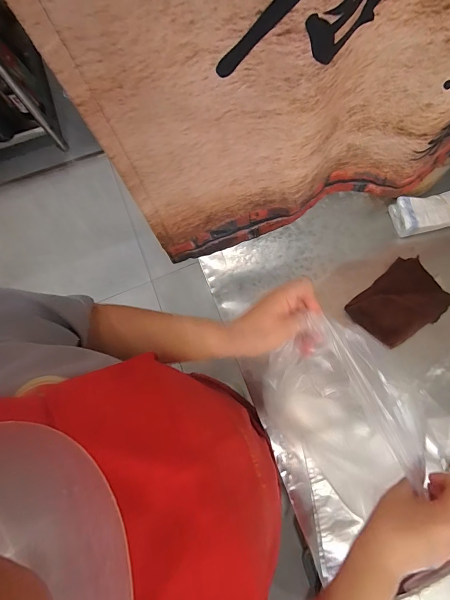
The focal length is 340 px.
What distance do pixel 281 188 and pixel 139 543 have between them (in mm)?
396

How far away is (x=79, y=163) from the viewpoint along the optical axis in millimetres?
1770

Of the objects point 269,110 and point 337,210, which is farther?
point 337,210

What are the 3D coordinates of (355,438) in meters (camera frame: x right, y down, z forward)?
(0.193, 0.193, 0.480)

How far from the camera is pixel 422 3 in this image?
26.9cm

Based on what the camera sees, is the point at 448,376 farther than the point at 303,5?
Yes

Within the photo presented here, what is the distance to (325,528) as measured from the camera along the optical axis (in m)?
0.54

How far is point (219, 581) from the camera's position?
0.27 meters

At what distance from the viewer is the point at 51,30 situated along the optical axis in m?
0.20

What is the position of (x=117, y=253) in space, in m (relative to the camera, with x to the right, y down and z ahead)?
(-0.460, -0.227, 1.569)

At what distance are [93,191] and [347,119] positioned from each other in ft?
5.42

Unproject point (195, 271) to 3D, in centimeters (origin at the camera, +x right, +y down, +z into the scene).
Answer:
(-11.4, -14.6, 155.2)

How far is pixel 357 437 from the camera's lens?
47.9 centimetres

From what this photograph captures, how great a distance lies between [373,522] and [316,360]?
18.6 cm

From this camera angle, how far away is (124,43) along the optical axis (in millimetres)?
227

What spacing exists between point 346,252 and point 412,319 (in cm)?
18.4

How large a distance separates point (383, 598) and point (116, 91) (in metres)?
0.51

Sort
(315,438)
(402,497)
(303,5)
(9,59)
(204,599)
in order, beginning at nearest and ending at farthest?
(303,5)
(204,599)
(402,497)
(315,438)
(9,59)

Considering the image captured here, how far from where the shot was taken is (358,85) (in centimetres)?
35.0

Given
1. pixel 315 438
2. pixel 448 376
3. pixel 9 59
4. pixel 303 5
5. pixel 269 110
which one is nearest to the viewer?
pixel 303 5

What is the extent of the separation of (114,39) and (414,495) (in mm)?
511

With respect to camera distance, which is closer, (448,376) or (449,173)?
(448,376)

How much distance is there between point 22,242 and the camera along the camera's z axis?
1810 mm
